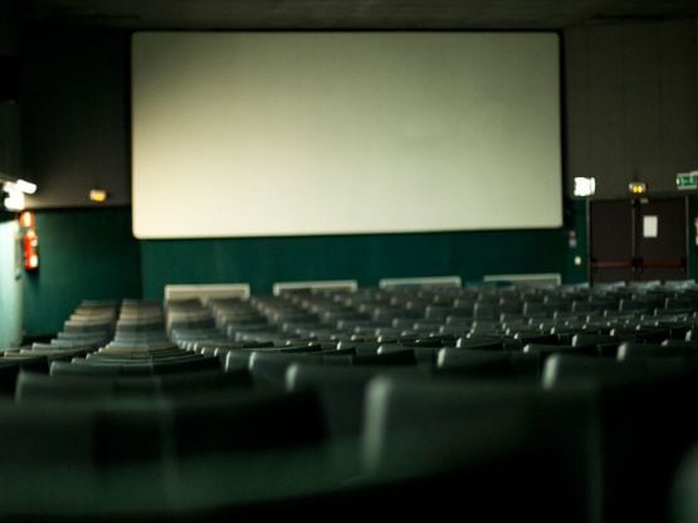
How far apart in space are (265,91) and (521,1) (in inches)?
239

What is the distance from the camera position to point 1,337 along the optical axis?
19.1m

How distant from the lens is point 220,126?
79.2ft

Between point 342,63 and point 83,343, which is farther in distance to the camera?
point 342,63

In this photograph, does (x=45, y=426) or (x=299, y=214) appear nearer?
(x=45, y=426)

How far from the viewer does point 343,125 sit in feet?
81.0

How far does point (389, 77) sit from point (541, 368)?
68.5 ft

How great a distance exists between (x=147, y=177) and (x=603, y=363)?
850 inches

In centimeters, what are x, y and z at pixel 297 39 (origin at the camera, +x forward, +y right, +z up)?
(2440, -117, 506)

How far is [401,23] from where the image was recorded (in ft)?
79.6

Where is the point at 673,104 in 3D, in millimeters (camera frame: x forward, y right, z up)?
(24663, 7563, 3651)

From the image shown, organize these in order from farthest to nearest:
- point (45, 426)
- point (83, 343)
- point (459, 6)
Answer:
point (459, 6)
point (83, 343)
point (45, 426)

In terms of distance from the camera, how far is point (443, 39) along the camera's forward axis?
25.0 metres

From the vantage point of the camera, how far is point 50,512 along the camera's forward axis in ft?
3.78

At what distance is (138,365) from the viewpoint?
4.99 metres

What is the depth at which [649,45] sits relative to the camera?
2485cm

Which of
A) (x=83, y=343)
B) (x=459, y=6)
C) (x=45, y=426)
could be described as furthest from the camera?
(x=459, y=6)

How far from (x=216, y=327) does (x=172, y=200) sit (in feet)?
36.4

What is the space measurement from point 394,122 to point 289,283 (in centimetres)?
447

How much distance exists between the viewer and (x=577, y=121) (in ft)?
83.2

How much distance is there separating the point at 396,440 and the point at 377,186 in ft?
77.6

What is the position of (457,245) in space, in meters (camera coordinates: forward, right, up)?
(25.15, 2.55, 0.37)
